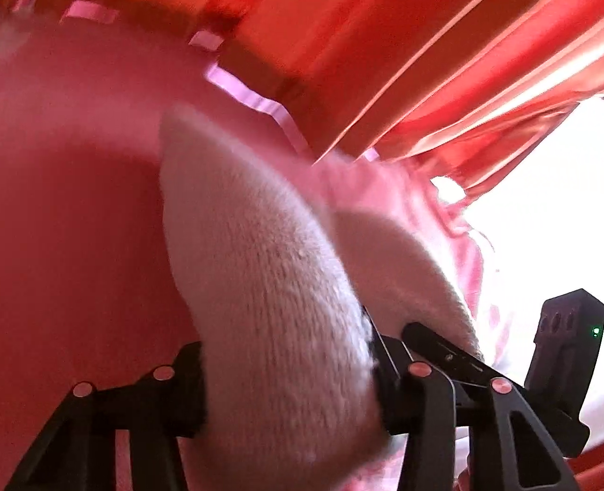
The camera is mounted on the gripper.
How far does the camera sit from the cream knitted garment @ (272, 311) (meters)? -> 0.086 m
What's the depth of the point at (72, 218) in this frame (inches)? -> 7.1 in
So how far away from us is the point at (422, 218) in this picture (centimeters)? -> 67.8 cm
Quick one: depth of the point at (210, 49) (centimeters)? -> 39.4 cm
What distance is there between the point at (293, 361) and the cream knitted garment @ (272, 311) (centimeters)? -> 1.7 cm
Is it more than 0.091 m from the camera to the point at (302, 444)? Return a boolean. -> false
